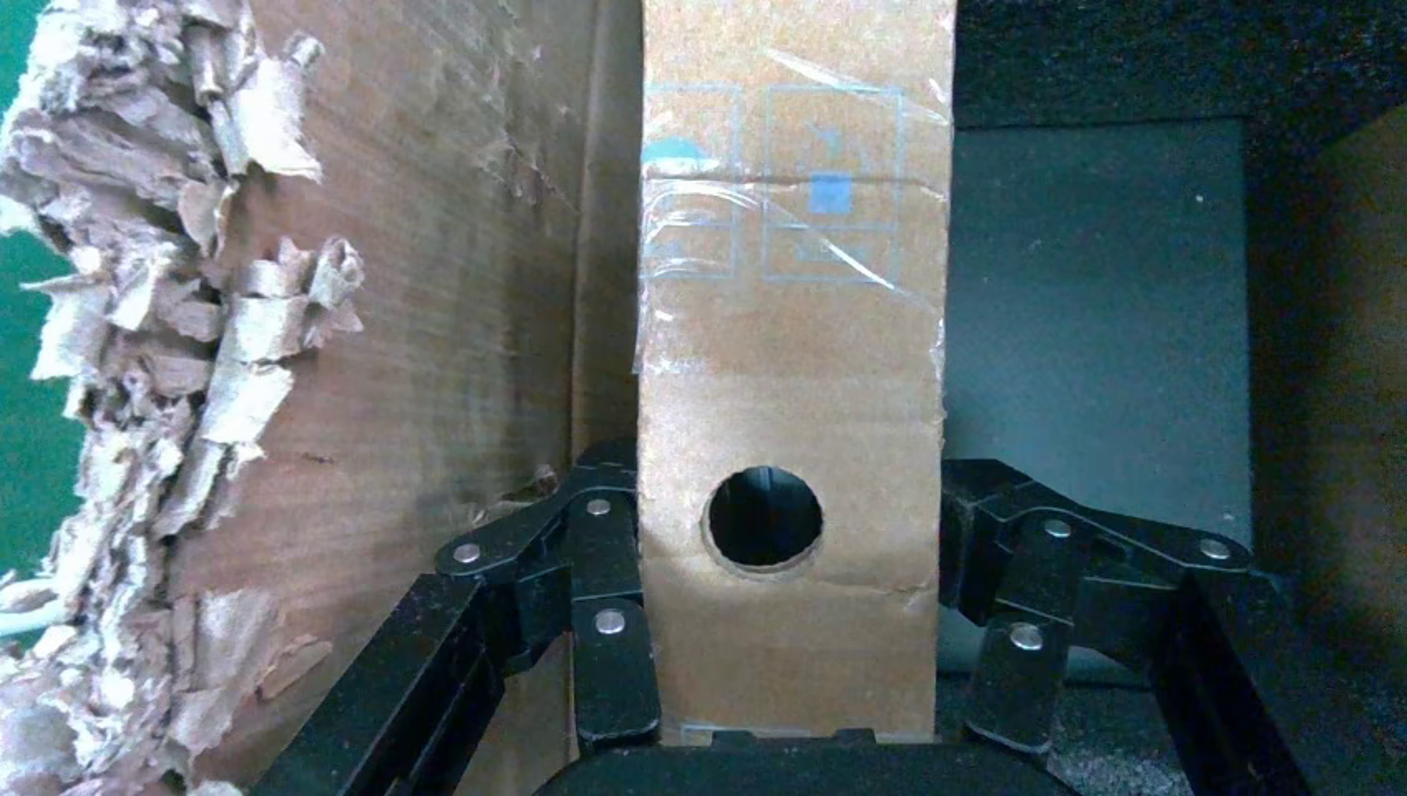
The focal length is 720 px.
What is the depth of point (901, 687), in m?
0.120
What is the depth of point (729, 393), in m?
0.119
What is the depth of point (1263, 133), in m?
0.274
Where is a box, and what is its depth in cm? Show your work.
Pixel: (798, 87)
Edges: (637, 366), (939, 373)
Apparent size = √((939 - 637)² + (373 - 366)²) = 302 px
Physical size ≈ 4.9 cm
Distance = focal length × physical size / apparent size = 720 × 4.9 / 302 = 11.7 cm
